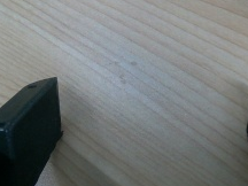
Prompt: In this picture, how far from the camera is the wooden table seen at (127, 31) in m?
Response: 0.125m

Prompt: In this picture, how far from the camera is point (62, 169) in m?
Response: 0.097m

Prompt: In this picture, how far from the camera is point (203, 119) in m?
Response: 0.104m

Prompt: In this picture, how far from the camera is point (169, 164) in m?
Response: 0.097m

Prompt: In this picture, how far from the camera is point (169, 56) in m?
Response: 0.118m

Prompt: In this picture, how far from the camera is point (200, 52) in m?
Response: 0.119m

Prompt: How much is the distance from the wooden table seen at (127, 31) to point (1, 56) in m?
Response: 0.063m

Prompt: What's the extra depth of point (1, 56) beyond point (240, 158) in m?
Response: 0.023m

